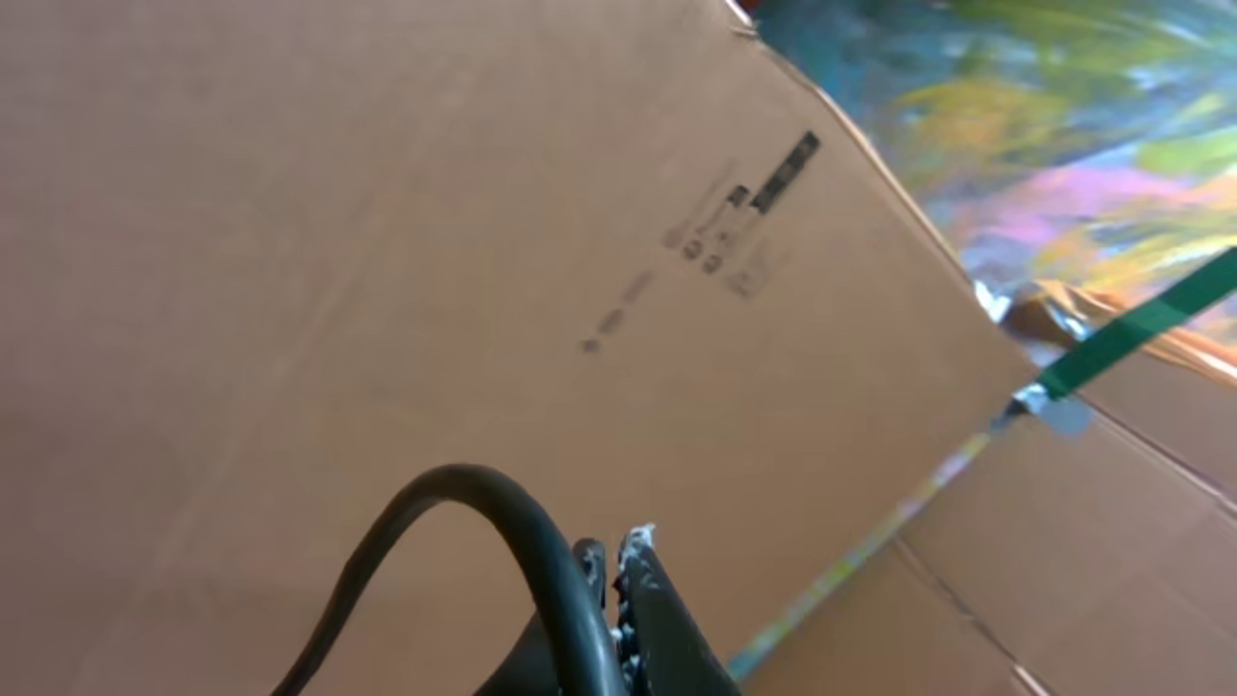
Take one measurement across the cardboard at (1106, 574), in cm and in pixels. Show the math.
True size ≈ 29.8 cm
Opposite edges: (1019, 662), (1195, 485)
Apparent size = √((1195 − 1019)² + (662 − 485)²) = 250 px
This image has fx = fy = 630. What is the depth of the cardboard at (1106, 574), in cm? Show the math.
Depth = focal length × true size ÷ apparent size = 630 × 29.8 ÷ 250 = 75.1 cm
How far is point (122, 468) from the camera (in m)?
0.37
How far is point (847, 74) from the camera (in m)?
1.32
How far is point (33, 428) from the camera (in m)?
0.33
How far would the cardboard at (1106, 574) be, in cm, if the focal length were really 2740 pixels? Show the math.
Depth = focal length × true size ÷ apparent size = 2740 × 29.8 ÷ 250 = 326.6 cm
